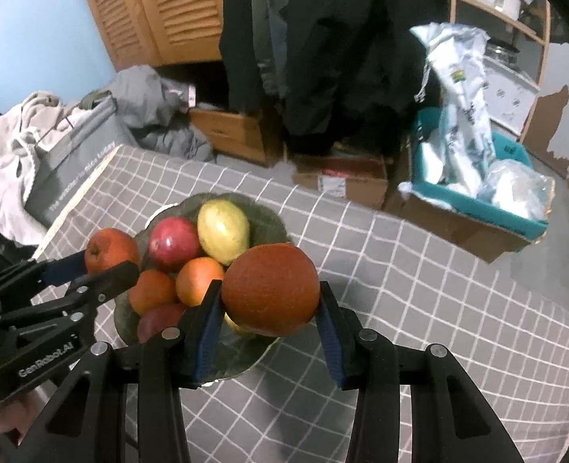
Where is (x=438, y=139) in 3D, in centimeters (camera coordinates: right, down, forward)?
(33.2, -19.1, 42.4)

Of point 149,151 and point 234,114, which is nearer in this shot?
point 149,151

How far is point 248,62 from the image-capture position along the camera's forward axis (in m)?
0.47

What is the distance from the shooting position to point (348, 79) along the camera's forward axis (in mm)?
465

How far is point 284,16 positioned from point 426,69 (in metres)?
0.28

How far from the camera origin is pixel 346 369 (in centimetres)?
6.4

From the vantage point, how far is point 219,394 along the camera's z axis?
0.23 metres

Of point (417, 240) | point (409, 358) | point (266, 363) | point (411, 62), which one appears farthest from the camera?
point (411, 62)

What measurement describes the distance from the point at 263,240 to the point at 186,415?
0.785 feet

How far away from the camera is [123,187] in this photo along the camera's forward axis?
1.362 feet

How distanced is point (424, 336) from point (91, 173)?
0.69 metres

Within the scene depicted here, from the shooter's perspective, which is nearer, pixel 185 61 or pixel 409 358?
pixel 409 358

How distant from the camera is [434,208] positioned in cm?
41.1

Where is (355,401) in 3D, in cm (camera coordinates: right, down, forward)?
(7.6, 17.6, 20.4)

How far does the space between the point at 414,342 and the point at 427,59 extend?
422 millimetres

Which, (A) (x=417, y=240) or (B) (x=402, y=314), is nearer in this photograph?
(B) (x=402, y=314)

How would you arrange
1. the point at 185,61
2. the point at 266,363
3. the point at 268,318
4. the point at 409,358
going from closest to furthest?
the point at 409,358 → the point at 268,318 → the point at 266,363 → the point at 185,61

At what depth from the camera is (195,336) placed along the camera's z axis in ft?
0.24

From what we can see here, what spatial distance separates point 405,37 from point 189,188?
0.50 meters

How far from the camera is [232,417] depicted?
20.7cm

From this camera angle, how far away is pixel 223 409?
0.21m

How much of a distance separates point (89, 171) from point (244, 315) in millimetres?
583

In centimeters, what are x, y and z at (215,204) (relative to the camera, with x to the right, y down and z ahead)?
(-8.2, -3.2, 28.4)
